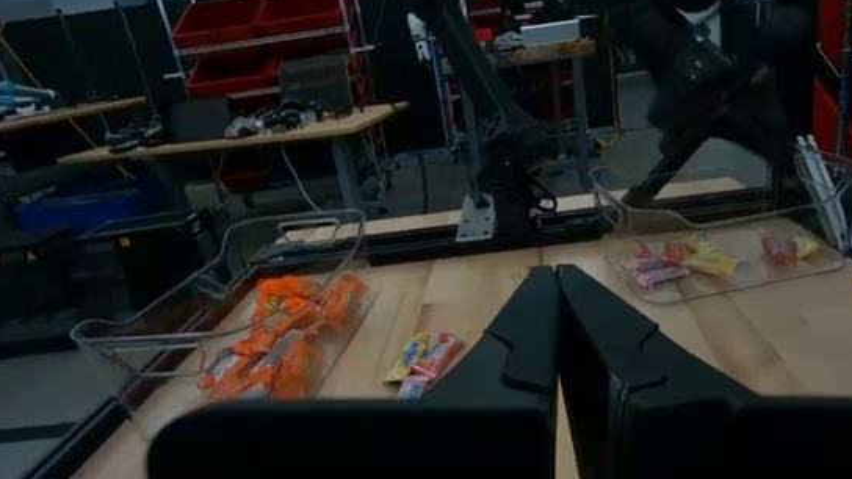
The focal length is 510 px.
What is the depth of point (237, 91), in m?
3.21
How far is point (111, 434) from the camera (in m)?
0.43
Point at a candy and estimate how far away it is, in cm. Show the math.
Position in the image: (412, 352)
Endpoints: (393, 381), (426, 333)
Span in the image = √((426 − 393)² + (381 − 333)²) = 58 px
Real span ≈ 5.3 cm
Distance = focal length × real span / span in the image = 510 × 5.3 / 58 = 46.6 cm
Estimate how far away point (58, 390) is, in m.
1.92
